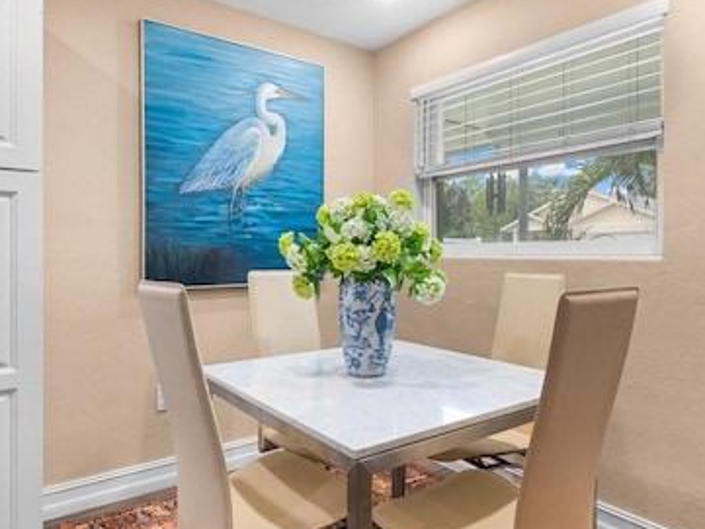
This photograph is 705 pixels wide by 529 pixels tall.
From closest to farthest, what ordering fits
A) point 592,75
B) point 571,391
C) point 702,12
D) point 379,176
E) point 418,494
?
point 571,391 < point 418,494 < point 702,12 < point 592,75 < point 379,176

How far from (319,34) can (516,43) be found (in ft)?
3.86

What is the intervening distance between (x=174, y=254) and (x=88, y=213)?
412mm

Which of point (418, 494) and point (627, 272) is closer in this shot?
point (418, 494)

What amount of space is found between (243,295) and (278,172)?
0.69 meters

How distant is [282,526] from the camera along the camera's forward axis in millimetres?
1336

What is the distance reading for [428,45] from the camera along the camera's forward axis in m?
2.86

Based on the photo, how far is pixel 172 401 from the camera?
1.30 metres

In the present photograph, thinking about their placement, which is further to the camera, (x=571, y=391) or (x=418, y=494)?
(x=418, y=494)

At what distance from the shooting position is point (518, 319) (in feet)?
7.06

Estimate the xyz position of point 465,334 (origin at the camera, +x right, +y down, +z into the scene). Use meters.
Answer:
(0.58, 0.36, 2.69)

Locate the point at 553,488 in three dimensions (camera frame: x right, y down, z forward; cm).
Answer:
(41, 45, 107)

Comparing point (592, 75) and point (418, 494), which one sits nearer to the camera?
point (418, 494)

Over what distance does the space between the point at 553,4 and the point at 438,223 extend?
126cm

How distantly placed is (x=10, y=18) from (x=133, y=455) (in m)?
1.86

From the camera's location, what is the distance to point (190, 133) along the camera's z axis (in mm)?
2568

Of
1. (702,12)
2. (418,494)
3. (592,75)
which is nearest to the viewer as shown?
(418,494)

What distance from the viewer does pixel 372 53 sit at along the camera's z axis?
326 cm

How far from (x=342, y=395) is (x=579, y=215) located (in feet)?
4.68

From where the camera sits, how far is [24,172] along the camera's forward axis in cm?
164

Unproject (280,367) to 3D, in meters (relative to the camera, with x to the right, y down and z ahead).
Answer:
(-0.25, 0.36, 1.84)

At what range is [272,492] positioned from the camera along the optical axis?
59.3 inches

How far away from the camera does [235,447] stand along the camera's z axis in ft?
9.17
